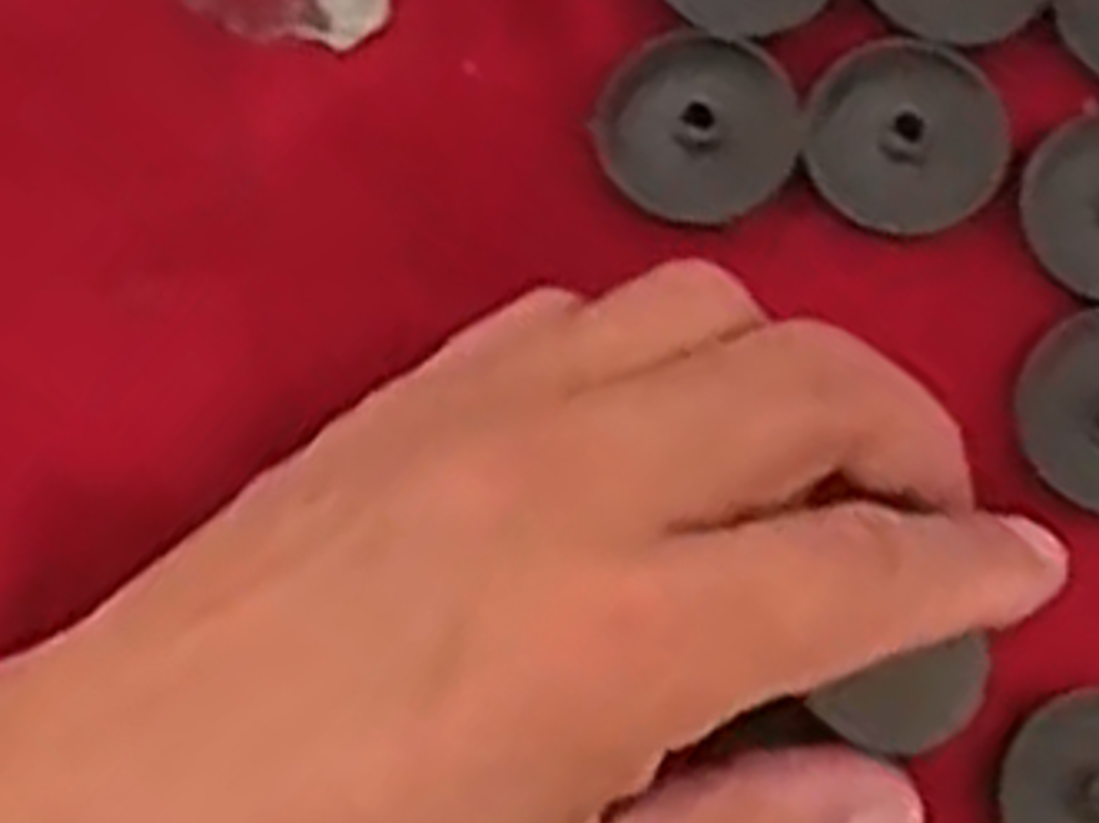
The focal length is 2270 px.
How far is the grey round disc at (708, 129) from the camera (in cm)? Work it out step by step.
Edges: (591, 129), (801, 129)
True span ≈ 3.4 cm
Span in the image = 801 - 591 = 210 px
Depth = focal length * true span / span in the image = 2270 * 3.4 / 210 = 36.8 cm
